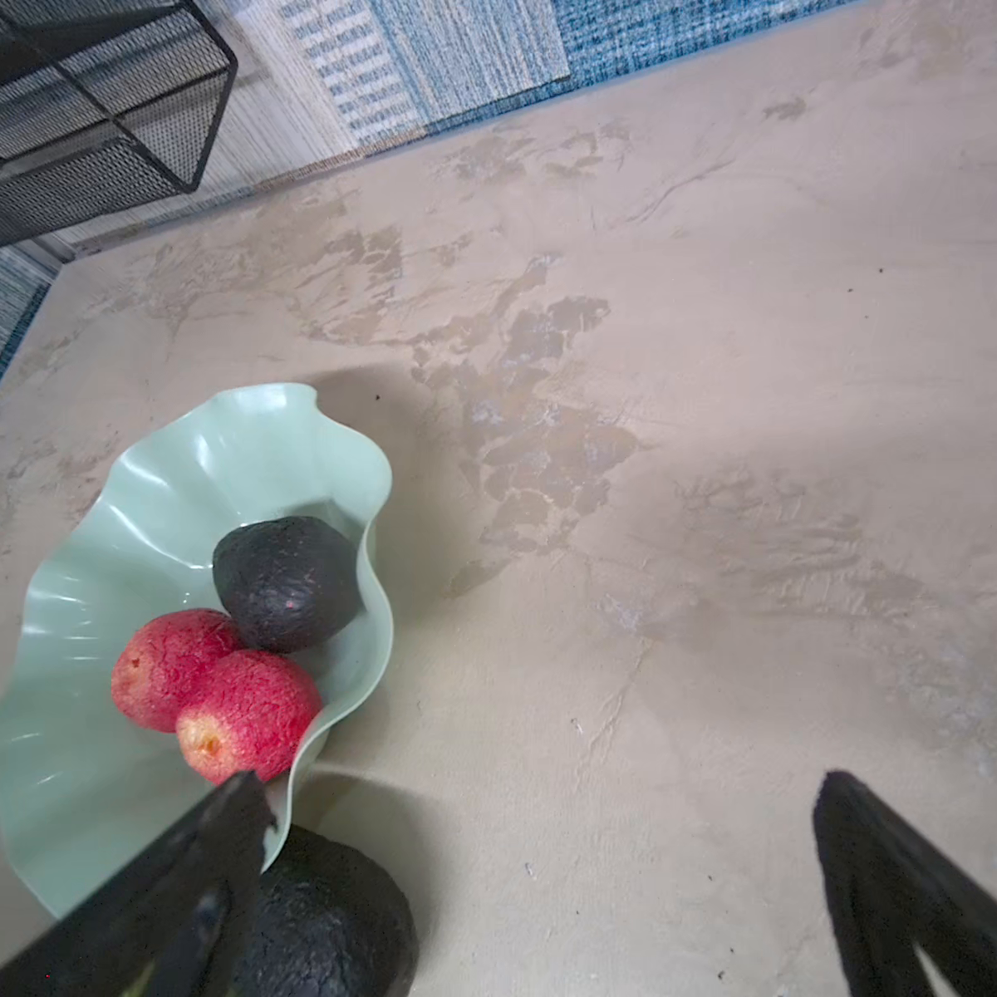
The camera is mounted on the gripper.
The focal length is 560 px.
Hit the red apple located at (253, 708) sideways toward the nearest side edge of the frame. Which way is that, left or right?
left

If the picture stays fixed, which way must the frame move to put the red apple in the centre, right or left?
left

In the camera image, if the gripper moves a little to the right, is it moving toward or away from the avocado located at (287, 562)?
away from

If the image were rotated by two quarter turns, would the fruit bowl located at (93, 783) sit on the right or left?
right

